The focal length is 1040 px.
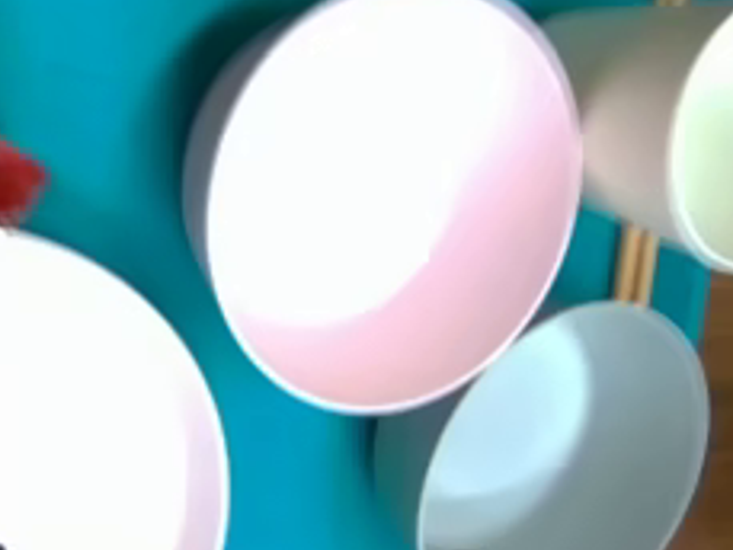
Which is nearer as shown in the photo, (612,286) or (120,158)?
(120,158)

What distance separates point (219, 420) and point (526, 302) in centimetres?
10.2

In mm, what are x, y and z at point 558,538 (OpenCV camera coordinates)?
(68, 96, 396)

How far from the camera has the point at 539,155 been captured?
1.032 feet

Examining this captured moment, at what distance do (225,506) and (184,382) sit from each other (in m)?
0.043

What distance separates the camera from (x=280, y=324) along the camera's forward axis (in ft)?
1.039

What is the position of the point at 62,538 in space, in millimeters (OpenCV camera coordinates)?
(-91, 79, 304)

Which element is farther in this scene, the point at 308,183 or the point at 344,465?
the point at 344,465

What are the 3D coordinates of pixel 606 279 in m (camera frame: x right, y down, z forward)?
(0.087, 0.001, 0.399)

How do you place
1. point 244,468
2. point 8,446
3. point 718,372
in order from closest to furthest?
point 8,446, point 244,468, point 718,372

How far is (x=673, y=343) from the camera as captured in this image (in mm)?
357

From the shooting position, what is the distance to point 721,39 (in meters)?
0.286

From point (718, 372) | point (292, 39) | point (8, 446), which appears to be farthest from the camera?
point (718, 372)

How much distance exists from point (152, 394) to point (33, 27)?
0.364 feet

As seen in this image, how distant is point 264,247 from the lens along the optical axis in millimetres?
317

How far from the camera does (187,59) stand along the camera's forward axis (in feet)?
0.954

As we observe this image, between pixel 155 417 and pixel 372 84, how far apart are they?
0.119 m

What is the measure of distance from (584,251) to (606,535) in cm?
10.3

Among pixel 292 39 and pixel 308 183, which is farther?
pixel 308 183

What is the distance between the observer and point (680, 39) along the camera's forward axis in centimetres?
28.7

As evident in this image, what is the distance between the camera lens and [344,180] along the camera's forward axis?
327mm

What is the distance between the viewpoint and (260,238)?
0.315 m

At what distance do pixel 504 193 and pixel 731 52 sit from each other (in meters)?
0.075
